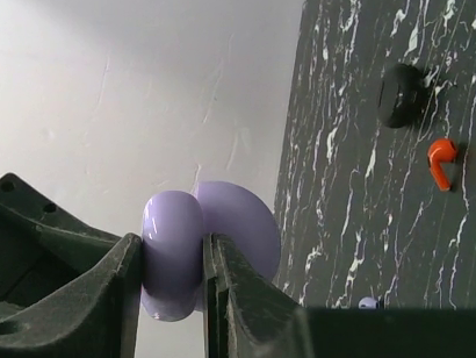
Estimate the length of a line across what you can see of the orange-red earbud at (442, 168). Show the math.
Actual size ≈ 3.3 cm
Edge pixels: (442, 138), (442, 191)
Apparent size = 191 - 138 = 53 px
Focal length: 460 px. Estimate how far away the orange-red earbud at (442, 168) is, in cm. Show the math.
Distance from the camera = focal length * actual size / apparent size = 460 * 3.3 / 53 = 28.6 cm
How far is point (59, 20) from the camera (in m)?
0.769
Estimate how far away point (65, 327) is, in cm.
7.1
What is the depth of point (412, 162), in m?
0.340
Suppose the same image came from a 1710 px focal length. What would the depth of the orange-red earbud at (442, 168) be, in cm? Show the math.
Distance from the camera = focal length * actual size / apparent size = 1710 * 3.3 / 53 = 106.5 cm
